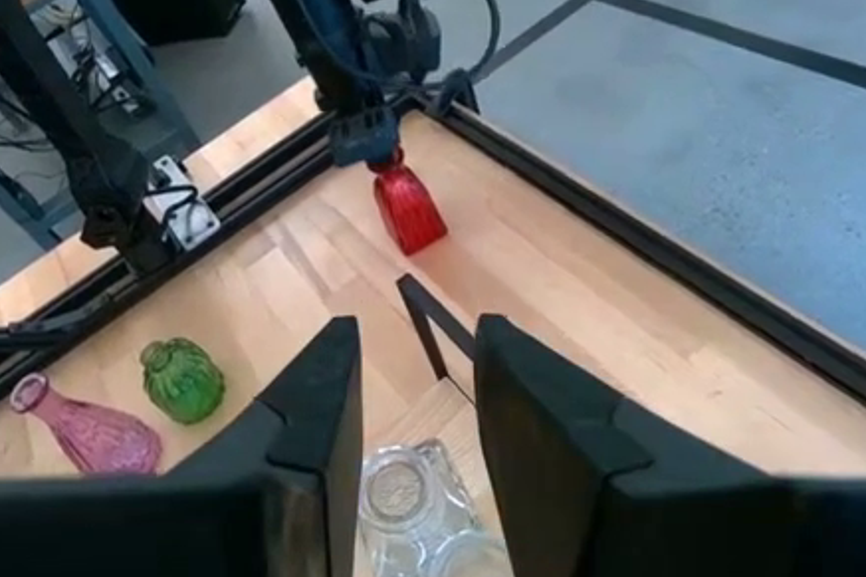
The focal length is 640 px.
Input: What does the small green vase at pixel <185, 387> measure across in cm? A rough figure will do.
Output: Around 9 centimetres
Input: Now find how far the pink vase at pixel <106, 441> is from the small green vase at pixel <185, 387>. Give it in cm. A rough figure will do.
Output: Around 8 centimetres
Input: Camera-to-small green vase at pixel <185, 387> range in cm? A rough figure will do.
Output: Around 59 centimetres
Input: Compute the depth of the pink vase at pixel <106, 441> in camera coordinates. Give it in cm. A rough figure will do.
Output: Around 56 centimetres
